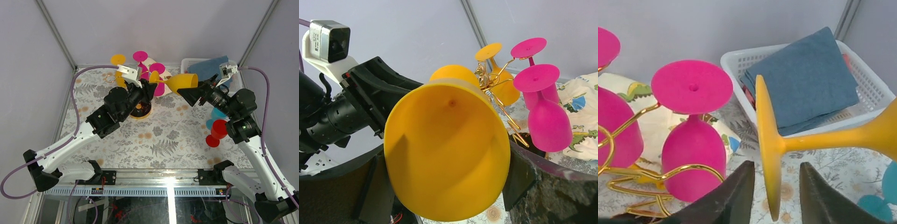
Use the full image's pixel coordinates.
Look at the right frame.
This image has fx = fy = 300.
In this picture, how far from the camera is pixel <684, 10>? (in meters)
Maybe 0.628 meters.
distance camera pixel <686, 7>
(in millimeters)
Its depth is about 624 millimeters.
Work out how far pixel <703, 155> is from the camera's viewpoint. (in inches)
13.4 inches.
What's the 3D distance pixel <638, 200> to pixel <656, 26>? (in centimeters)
approx 33.8 centimeters
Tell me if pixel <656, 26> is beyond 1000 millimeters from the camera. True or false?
false
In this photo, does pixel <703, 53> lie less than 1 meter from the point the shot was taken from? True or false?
true
